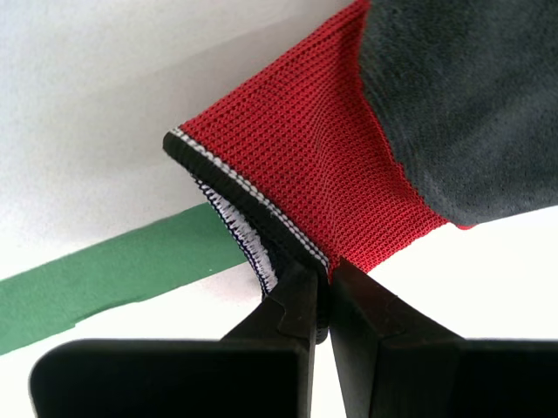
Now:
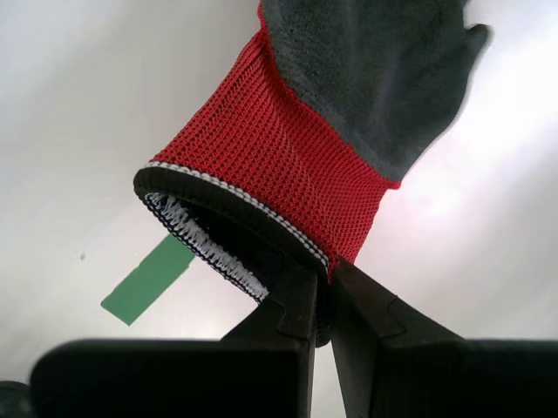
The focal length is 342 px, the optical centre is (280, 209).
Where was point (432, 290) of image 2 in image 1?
out of view
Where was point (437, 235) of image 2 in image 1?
hidden
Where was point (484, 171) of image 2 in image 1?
out of view
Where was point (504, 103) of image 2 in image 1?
out of view
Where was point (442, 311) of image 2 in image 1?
out of view
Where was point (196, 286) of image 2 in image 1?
hidden
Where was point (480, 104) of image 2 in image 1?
out of view
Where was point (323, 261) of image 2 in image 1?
on the gripper
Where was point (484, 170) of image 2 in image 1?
out of view
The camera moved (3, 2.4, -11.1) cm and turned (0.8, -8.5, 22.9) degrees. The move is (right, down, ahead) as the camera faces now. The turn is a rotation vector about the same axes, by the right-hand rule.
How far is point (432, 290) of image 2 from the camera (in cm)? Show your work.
Match in image 1: out of view, so can't triangulate
Depth: about 26.6 cm
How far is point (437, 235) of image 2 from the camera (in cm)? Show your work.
Match in image 1: hidden, so can't triangulate
Depth: about 25.6 cm
